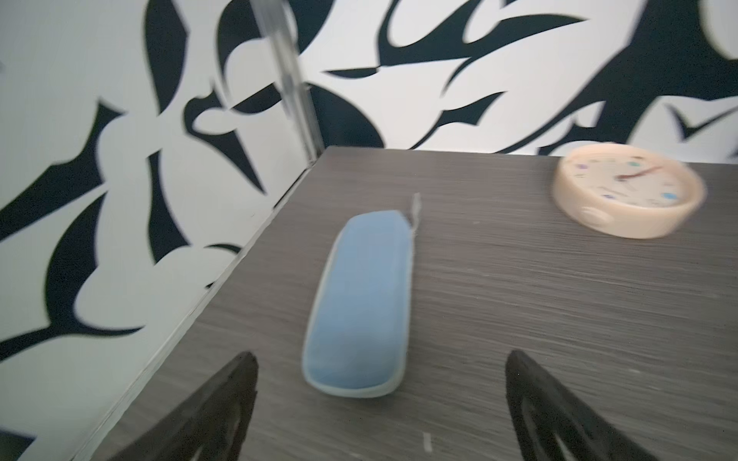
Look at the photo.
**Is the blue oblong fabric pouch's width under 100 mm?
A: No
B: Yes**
B

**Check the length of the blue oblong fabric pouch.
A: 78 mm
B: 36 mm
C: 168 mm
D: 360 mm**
C

